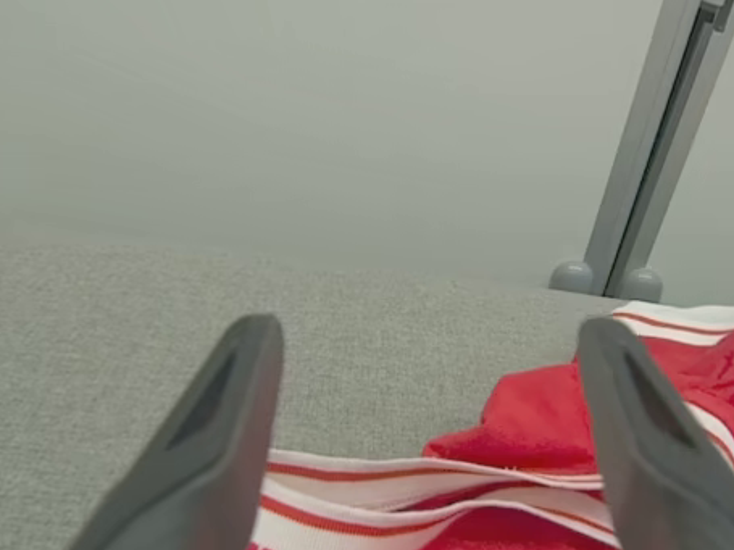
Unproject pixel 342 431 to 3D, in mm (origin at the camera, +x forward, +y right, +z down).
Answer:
(300, -9, 59)

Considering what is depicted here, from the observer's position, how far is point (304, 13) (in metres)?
0.635

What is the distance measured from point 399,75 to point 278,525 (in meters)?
0.485

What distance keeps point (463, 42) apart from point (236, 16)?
181mm

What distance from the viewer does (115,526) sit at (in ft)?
0.239

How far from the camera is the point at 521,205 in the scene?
2.286 ft

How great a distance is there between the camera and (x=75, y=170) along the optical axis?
2.366 ft

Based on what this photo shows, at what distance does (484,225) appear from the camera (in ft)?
2.329

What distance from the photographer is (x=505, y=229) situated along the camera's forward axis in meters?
0.711

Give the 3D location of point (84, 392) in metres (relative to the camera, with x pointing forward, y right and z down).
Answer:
(0.309, -0.105, 0.045)

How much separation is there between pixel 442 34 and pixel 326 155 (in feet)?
0.472

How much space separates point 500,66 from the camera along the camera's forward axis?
63.9 cm

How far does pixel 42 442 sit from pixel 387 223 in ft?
1.529

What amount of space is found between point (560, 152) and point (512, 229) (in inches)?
3.31

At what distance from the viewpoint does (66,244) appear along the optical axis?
42.3 cm

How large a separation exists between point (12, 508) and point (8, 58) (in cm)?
52.0

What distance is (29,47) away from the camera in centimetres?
66.9

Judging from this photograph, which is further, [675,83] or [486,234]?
[486,234]

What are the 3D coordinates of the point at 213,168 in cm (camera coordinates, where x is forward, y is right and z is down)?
(70.7, -13.2, -9.2)
